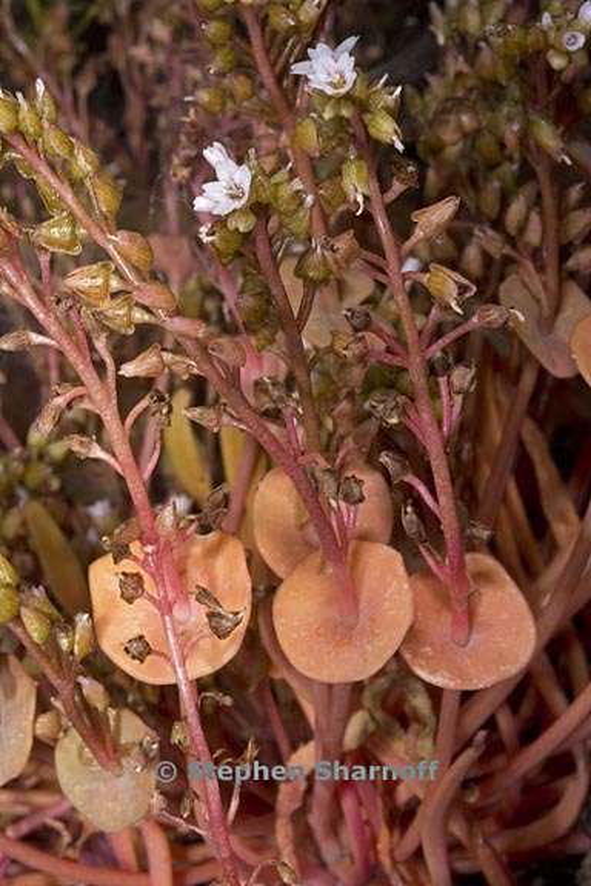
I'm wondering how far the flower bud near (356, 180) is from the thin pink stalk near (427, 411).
0.8 in.
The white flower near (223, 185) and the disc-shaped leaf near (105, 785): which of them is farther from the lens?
The disc-shaped leaf.
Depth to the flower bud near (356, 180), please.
6.0 in.
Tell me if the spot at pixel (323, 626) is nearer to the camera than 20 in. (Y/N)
Y.
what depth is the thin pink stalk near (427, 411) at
6.3 in.
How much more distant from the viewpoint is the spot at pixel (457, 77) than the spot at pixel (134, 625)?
1.1 in.
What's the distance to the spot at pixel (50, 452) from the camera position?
8.0 in.
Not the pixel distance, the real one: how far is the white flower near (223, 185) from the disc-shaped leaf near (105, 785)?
2.3 in.
